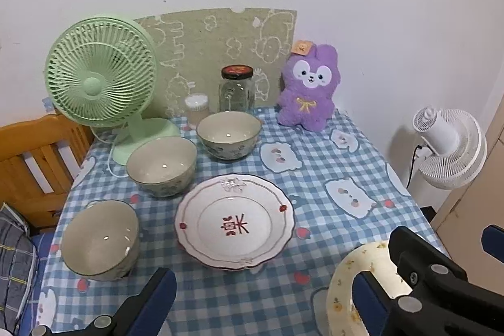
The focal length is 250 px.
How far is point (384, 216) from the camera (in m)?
0.423
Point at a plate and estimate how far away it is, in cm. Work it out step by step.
Pixel: (236, 220)
Edge pixels: (174, 221), (294, 221)
Apparent size = 294 - 174 = 120 px
True size ~ 17.8 cm
Depth = focal length * true size / apparent size = 250 * 17.8 / 120 = 37.1 cm
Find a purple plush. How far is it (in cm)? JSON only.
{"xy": [311, 76], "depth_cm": 52.1}
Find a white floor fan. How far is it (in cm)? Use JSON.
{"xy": [453, 158], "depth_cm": 61.6}
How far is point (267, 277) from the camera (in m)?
0.340
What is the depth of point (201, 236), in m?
0.370
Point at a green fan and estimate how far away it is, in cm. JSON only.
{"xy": [100, 67], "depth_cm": 28.1}
